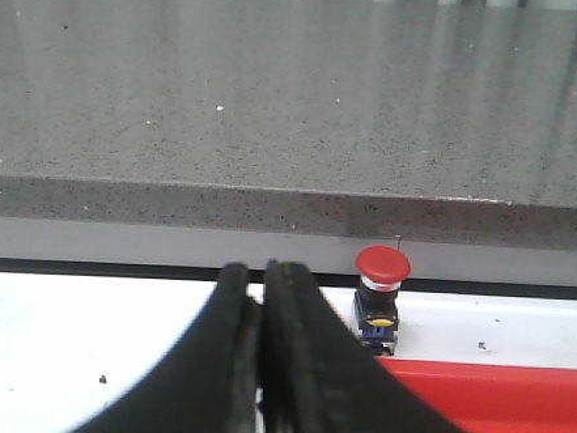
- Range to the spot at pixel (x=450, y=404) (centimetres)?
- 44.3 centimetres from the camera.
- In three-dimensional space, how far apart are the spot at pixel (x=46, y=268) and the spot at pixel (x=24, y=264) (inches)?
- Approximately 0.8 inches.
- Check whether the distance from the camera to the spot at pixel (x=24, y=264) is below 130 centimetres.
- Yep.
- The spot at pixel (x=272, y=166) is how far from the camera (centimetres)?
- 53.8 centimetres from the camera.
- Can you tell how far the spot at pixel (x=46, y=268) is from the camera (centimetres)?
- Estimated at 55.8 centimetres.
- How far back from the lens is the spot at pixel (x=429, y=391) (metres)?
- Somewhere near 0.440 metres.
